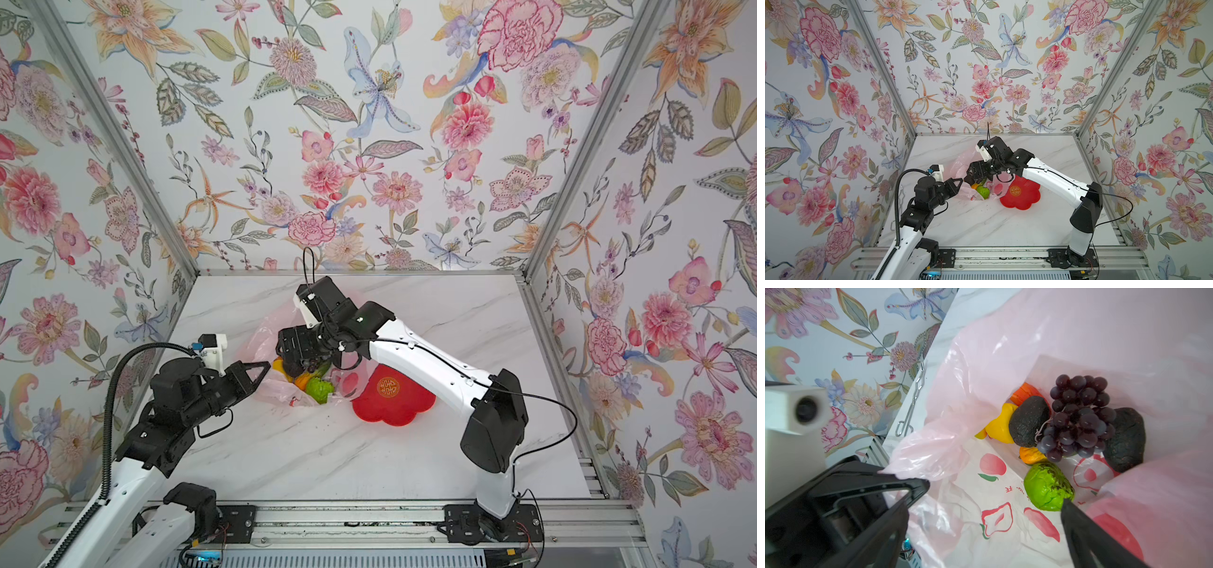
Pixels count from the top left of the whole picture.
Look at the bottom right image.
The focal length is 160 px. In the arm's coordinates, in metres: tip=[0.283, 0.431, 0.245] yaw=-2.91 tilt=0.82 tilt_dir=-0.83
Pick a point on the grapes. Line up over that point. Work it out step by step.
Grapes: pixel (1078, 416)
Going straight down, the gripper lands at: (1034, 482)
Gap right in the image: about 0.064 m
Gap up in the image: about 0.078 m
Image right, in the arm's axes = (cos(yaw), sin(yaw)) = (cos(-2.91), sin(-2.91)) = (-0.973, -0.230)
Image up, in the arm's axes = (-sin(yaw), cos(yaw)) = (0.230, -0.973)
Move = gap right * image right + gap up * image up = 0.064 * (-0.973, -0.230) + 0.078 * (0.230, -0.973) = (-0.044, -0.091) m
Target = tip + move = (0.283, 0.431) + (-0.044, -0.091) = (0.239, 0.340) m
Length of the move = sqrt((-0.044)^2 + (-0.091)^2) = 0.101 m
Lined up before the move (within 0.02 m)? 0.101 >= 0.02, so no
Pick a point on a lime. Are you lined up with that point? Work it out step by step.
Lime: pixel (1047, 486)
Going straight down, the gripper lands at: (1034, 482)
Gap right in the image: about 0.018 m
Gap up in the image: about -0.004 m
Image right, in the arm's axes = (cos(yaw), sin(yaw)) = (cos(-2.91), sin(-2.91)) = (-0.973, -0.230)
Image up, in the arm's axes = (-sin(yaw), cos(yaw)) = (0.230, -0.973)
Move = gap right * image right + gap up * image up = 0.018 * (-0.973, -0.230) + (-0.004) * (0.230, -0.973) = (-0.018, 0.000) m
Target = tip + move = (0.283, 0.431) + (-0.018, 0.000) = (0.265, 0.431) m
Length of the move = sqrt((-0.018)^2 + 0.000^2) = 0.018 m
Lined up (within 0.02 m)? 0.018 < 0.02, so yes
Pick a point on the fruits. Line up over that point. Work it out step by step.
Fruits: pixel (1067, 433)
Going straight down, the gripper lands at: (1034, 482)
Gap right in the image: about 0.051 m
Gap up in the image: about 0.060 m
Image right, in the arm's axes = (cos(yaw), sin(yaw)) = (cos(-2.91), sin(-2.91)) = (-0.973, -0.230)
Image up, in the arm's axes = (-sin(yaw), cos(yaw)) = (0.230, -0.973)
Move = gap right * image right + gap up * image up = 0.051 * (-0.973, -0.230) + 0.060 * (0.230, -0.973) = (-0.036, -0.070) m
Target = tip + move = (0.283, 0.431) + (-0.036, -0.070) = (0.247, 0.361) m
Length of the move = sqrt((-0.036)^2 + (-0.070)^2) = 0.079 m
Lined up before the move (within 0.02 m)? 0.079 >= 0.02, so no
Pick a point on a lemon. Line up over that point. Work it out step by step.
Lemon: pixel (1000, 427)
Going straight down, the gripper lands at: (1034, 482)
Gap right in the image: about -0.052 m
Gap up in the image: about 0.083 m
Image right, in the arm's axes = (cos(yaw), sin(yaw)) = (cos(-2.91), sin(-2.91)) = (-0.973, -0.230)
Image up, in the arm's axes = (-sin(yaw), cos(yaw)) = (0.230, -0.973)
Move = gap right * image right + gap up * image up = -0.052 * (-0.973, -0.230) + 0.083 * (0.230, -0.973) = (0.070, -0.069) m
Target = tip + move = (0.283, 0.431) + (0.070, -0.069) = (0.353, 0.362) m
Length of the move = sqrt(0.070^2 + (-0.069)^2) = 0.098 m
Lined up before the move (within 0.02 m)? 0.098 >= 0.02, so no
